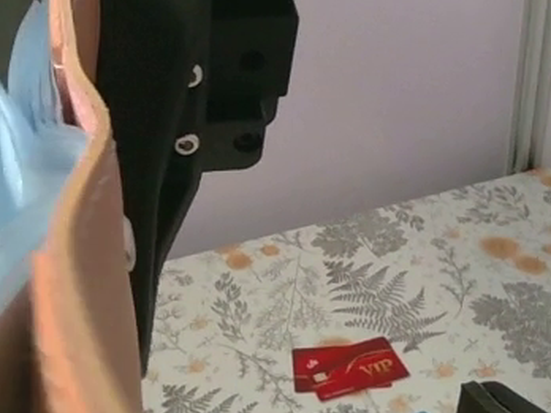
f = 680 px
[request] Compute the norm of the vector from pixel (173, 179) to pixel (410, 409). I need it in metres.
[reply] Roughly 0.481 metres.
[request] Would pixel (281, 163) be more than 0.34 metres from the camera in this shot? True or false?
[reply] True.
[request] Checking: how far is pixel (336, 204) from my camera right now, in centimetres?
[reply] Roughly 86.6 centimetres.
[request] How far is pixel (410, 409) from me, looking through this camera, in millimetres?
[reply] Roughly 588 millimetres.
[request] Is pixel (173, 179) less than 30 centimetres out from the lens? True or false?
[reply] True.
